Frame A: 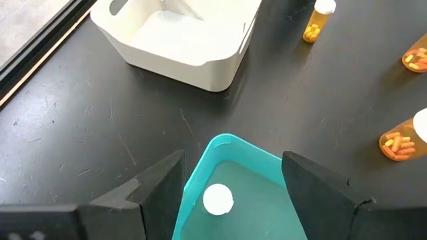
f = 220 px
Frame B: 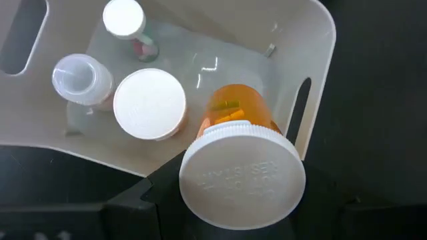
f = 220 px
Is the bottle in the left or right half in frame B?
left
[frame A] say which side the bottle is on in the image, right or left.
right
